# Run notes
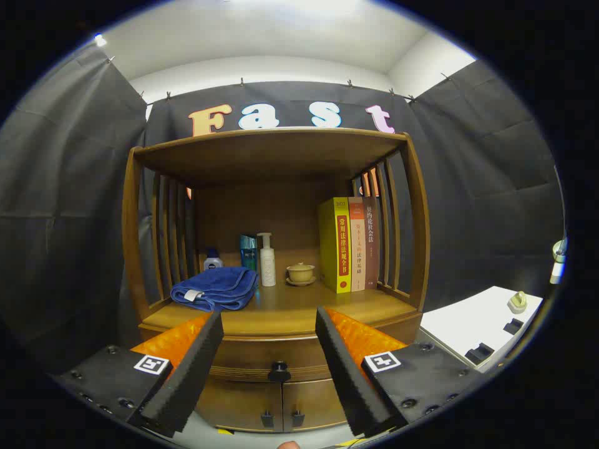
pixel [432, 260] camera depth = 40.2 in
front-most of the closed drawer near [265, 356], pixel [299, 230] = the closed drawer near [265, 356]
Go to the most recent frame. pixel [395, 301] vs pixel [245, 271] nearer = pixel [395, 301]
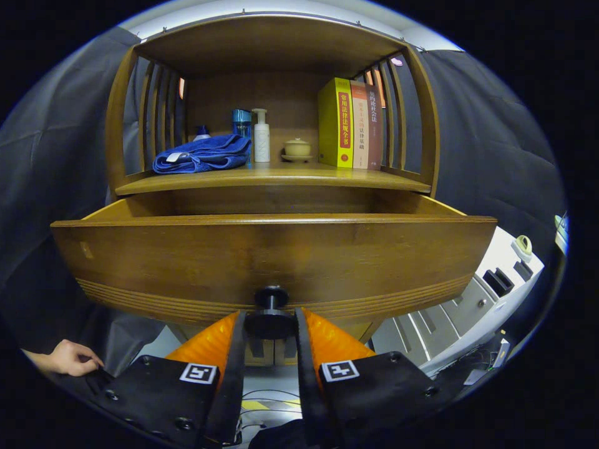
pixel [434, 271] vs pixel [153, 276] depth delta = 1.5 in
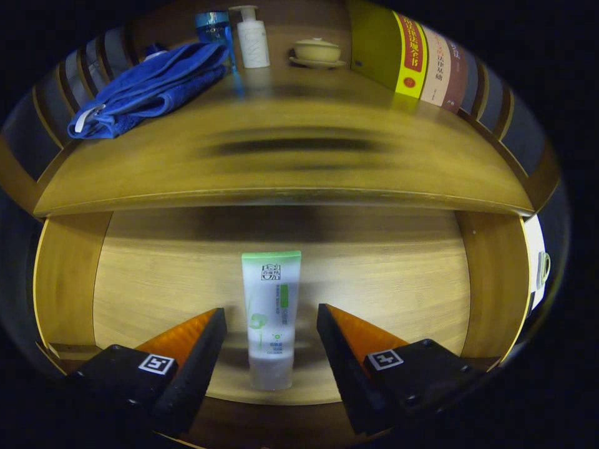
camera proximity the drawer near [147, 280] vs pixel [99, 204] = pixel [99, 204]
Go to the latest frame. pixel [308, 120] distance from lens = 4.4 in
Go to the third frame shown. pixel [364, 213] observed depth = 9.0 in
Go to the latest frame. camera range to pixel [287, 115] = 4.5 in
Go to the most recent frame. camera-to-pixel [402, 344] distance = 3.1 in
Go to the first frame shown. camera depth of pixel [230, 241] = 25.0 in
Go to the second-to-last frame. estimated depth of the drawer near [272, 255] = 5.4 in
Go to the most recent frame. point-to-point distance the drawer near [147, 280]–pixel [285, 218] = 7.0 in
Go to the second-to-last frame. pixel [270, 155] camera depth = 21.3 in
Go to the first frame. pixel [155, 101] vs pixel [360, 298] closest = pixel [360, 298]
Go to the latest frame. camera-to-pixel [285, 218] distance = 8.7 in
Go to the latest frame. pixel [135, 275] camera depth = 6.7 in
